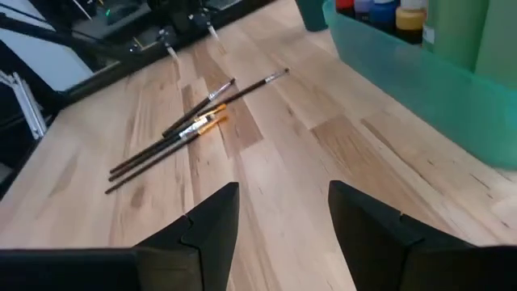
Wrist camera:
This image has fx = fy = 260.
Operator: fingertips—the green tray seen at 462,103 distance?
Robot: ~139 millimeters
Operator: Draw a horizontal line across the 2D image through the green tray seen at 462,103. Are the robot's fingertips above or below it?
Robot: below
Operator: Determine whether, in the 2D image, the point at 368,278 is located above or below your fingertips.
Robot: below
